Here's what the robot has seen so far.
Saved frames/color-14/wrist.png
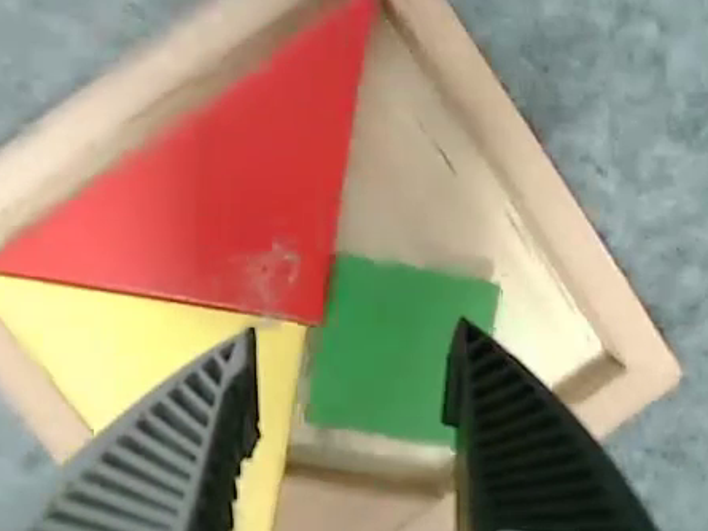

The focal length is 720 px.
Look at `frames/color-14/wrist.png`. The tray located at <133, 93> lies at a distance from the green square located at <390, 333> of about 75 millimetres.
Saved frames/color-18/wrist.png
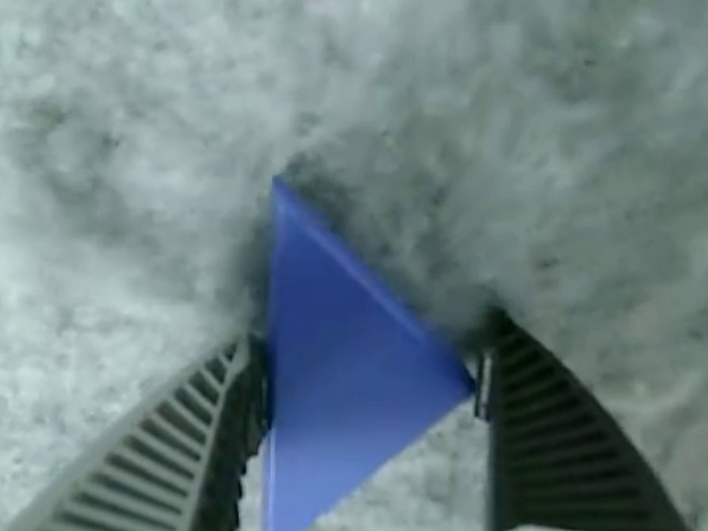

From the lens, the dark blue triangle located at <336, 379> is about 118 millimetres away.
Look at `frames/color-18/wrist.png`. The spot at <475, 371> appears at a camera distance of 124 millimetres.
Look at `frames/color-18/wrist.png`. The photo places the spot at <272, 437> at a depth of 122 millimetres.
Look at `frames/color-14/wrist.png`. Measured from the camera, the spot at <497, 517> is 85 millimetres away.
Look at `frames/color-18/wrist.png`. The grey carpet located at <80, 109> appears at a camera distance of 102 millimetres.
